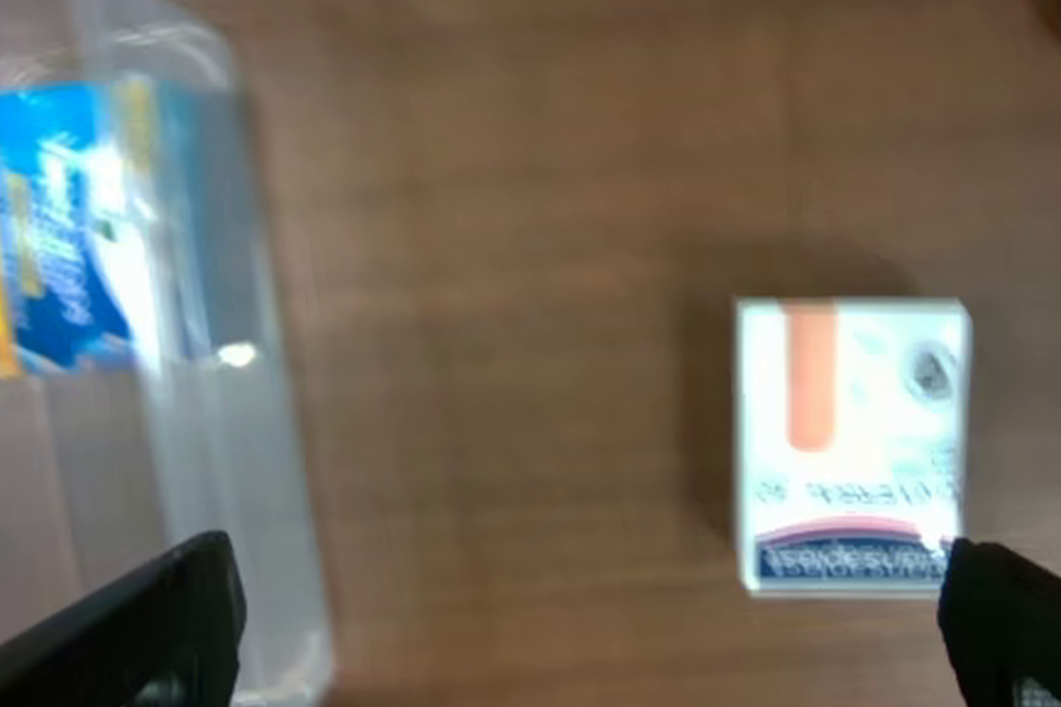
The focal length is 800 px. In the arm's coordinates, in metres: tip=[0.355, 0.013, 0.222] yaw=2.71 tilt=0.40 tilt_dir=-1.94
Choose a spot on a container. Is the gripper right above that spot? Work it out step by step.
Container: at (23, 480)
Where the gripper would land: (628, 349)
Gap right in the image ≈ -0.264 m
Gap up in the image ≈ -0.062 m
Image right, in the arm's axes = (cos(yaw), sin(yaw)) = (cos(2.71), sin(2.71)) = (-0.908, 0.418)
Image up, in the arm's axes = (-sin(yaw), cos(yaw)) = (-0.418, -0.908)
Move = gap right × image right + gap up × image up = -0.264 × (-0.908, 0.418) + (-0.062) × (-0.418, -0.908) = (0.266, -0.054) m
Target = tip + move = (0.355, 0.013) + (0.266, -0.054) = (0.621, -0.041) m
Distance to move = √(0.266² + (-0.054)²) = 0.271 m
Lined up (within 0.02 m)? 0.271 ≥ 0.02, so no
